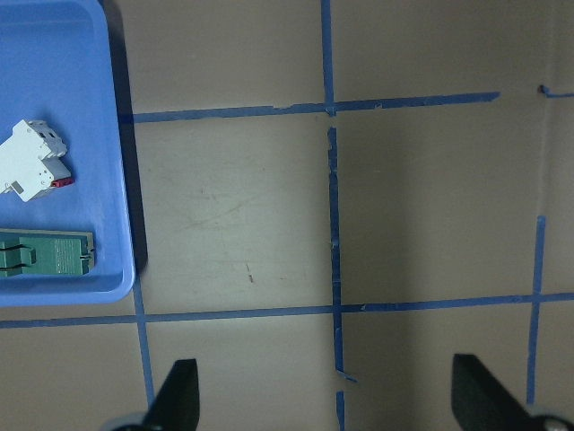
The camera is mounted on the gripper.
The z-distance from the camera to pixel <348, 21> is 44.2 cm.
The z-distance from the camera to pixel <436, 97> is 45.7 cm.
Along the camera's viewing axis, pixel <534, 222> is 48.4 cm out.
